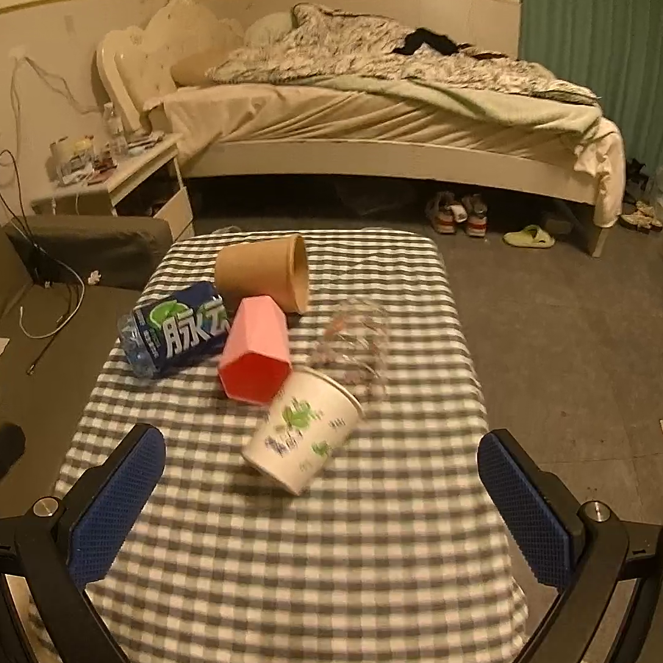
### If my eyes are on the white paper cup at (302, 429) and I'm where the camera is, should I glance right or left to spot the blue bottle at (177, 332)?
Left.

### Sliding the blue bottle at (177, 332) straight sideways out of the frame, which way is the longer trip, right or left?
Right.

